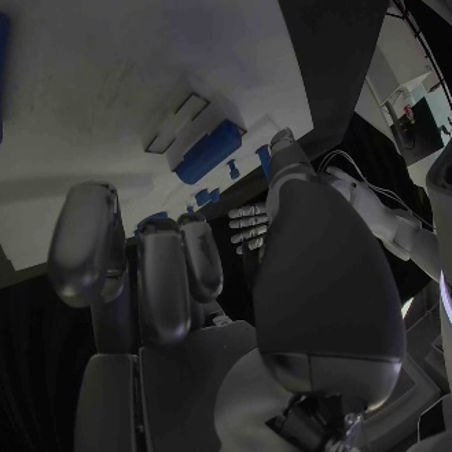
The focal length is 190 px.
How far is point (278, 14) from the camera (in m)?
0.09
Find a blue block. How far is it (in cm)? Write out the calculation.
Location: (210, 150)
Endpoints: (179, 177), (238, 128)
Size in pixels = √((238 - 179)² + (177 - 128)²) = 77 px
True size ≈ 6.4 cm
Distance from the camera = focal length × true size / size in pixels = 190 × 6.4 / 77 = 15.8 cm
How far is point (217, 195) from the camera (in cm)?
34.7
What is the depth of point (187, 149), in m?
0.15
